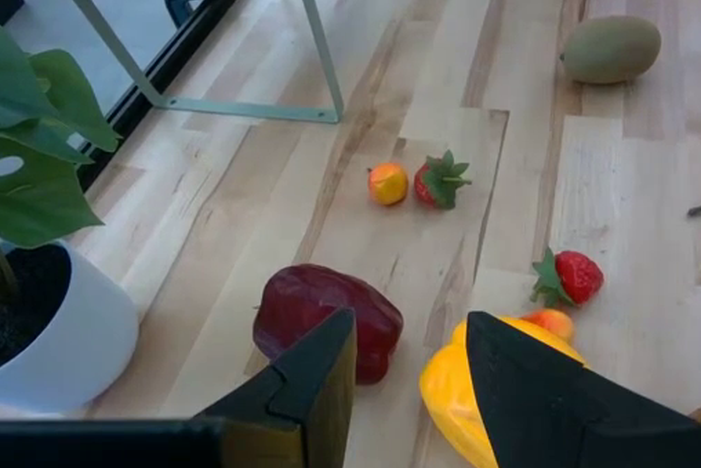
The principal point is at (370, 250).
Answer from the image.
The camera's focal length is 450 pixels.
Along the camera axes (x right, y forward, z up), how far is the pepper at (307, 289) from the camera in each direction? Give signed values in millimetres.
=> (-35, 244, -21)
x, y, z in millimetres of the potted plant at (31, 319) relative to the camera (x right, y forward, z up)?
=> (-192, 250, -39)
